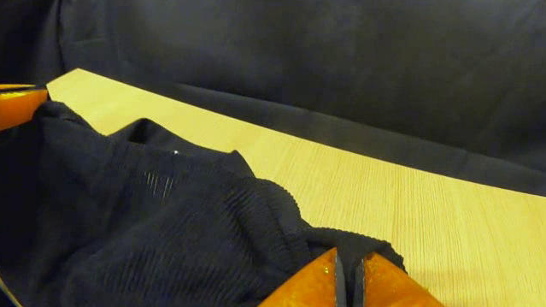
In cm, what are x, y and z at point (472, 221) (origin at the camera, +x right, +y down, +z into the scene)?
(19.9, 8.2, 22.7)

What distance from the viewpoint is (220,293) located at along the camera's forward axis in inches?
5.61

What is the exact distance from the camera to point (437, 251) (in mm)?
199

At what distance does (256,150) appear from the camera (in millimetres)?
313

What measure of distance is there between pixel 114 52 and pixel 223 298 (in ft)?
1.965

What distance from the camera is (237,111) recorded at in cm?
52.1

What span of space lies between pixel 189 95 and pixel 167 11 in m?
0.191

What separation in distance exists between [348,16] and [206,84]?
283 millimetres

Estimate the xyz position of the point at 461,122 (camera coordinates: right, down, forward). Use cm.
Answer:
(31.7, -6.1, 39.8)

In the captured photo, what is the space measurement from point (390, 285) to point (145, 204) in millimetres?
182

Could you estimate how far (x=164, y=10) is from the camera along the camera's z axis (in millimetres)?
438

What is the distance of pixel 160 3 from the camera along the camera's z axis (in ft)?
1.418

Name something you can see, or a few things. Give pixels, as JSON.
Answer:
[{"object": "cloth", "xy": [145, 225]}]

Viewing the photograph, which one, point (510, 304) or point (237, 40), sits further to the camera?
point (237, 40)

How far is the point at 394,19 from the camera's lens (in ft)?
1.124

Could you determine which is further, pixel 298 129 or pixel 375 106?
pixel 298 129

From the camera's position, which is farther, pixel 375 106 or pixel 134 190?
pixel 375 106

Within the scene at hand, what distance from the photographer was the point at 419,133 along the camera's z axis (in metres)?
0.436
